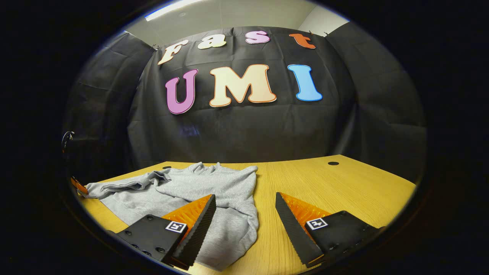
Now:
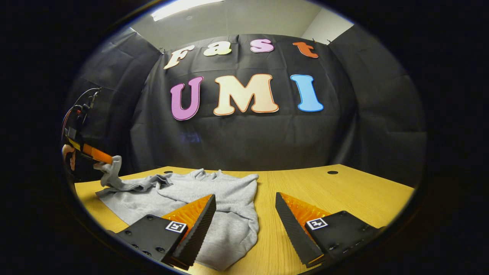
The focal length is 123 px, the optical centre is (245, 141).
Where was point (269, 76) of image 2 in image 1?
[266, 66]
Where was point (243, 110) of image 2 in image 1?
[239, 100]
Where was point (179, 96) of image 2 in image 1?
[174, 90]
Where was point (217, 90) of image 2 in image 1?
[212, 82]
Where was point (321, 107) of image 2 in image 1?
[319, 96]
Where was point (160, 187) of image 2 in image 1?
[158, 184]
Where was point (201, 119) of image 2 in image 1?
[197, 111]
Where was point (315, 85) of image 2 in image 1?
[313, 75]
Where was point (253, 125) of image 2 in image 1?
[251, 116]
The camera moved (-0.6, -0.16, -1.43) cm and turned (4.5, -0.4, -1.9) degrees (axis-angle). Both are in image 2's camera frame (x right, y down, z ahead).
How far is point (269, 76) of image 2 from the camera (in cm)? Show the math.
Same point in image 1: (266, 66)
Lens distortion: too large to triangulate
Estimated depth ≈ 64.5 cm
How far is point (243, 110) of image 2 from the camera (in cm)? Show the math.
Same point in image 1: (239, 100)
Lens distortion: too large to triangulate
Estimated depth ≈ 66.2 cm
